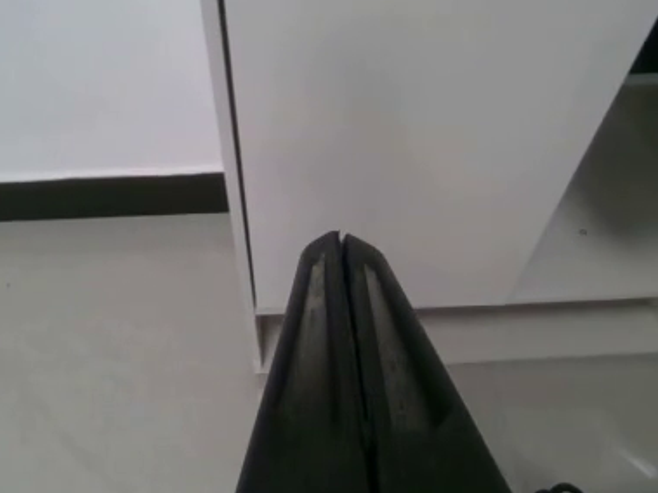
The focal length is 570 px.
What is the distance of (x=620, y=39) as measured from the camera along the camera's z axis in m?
0.31

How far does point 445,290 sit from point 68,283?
0.41m

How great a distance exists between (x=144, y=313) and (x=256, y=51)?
1.260 feet

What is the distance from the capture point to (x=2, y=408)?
520mm

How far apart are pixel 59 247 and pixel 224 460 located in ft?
1.04

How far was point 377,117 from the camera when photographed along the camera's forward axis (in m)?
0.33

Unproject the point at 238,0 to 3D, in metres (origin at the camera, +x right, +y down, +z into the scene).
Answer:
(-0.043, -0.115, 0.271)

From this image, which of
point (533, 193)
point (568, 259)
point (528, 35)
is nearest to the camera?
point (528, 35)

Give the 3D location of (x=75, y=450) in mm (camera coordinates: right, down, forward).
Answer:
(-236, 189, 502)

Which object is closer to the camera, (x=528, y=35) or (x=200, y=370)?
(x=528, y=35)

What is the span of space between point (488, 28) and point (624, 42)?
75 mm

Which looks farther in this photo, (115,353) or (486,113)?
(115,353)

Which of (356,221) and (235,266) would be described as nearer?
(356,221)

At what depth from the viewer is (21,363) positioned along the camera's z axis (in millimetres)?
549

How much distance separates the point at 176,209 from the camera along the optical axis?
672 mm

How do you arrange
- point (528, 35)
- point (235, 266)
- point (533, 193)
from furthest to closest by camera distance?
point (235, 266) → point (533, 193) → point (528, 35)

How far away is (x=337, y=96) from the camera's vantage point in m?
0.32

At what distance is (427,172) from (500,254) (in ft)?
0.36

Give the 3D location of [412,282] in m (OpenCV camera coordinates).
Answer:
(0.064, 0.029, 0.453)

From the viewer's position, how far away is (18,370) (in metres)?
0.55

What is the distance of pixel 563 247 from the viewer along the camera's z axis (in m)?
0.52

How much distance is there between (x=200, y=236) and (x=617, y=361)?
1.557 feet

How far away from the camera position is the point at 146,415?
1.732 feet
